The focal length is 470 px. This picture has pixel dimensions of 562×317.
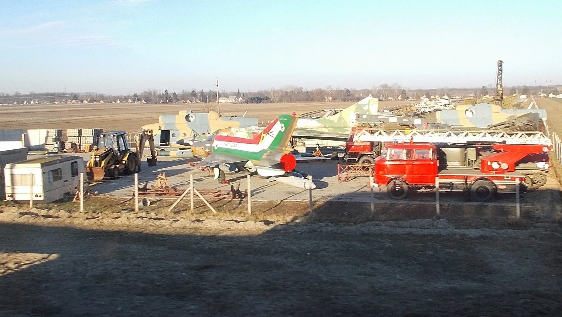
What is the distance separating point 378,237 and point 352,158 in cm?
1246

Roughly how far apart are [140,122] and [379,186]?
205 ft

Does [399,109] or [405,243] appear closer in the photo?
[405,243]

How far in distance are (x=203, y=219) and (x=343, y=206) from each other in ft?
16.9

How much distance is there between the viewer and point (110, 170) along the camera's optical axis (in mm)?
23656

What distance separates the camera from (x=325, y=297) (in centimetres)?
848

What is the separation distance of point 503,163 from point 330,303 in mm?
12324

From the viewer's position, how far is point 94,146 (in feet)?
104

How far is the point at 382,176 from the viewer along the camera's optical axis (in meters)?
18.1

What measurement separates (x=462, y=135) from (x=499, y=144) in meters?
1.45

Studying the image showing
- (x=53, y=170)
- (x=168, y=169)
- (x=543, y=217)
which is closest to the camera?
(x=543, y=217)

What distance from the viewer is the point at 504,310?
776cm

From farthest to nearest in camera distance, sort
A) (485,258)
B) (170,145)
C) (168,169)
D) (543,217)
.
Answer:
(170,145) > (168,169) > (543,217) > (485,258)

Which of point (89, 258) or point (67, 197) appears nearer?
point (89, 258)

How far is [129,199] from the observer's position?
1881 centimetres

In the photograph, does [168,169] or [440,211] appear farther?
[168,169]

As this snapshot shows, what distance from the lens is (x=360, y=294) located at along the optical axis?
858 cm

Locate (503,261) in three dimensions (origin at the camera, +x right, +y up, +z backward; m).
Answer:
(5.07, -2.35, -10.81)

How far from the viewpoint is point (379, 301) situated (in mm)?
8188

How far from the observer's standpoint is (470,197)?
17.7m

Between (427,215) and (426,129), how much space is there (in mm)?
6909

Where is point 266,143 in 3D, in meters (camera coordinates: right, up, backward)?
(-0.68, 0.69, -22.52)

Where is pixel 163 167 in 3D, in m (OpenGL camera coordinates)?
(-7.08, -0.54, -28.56)
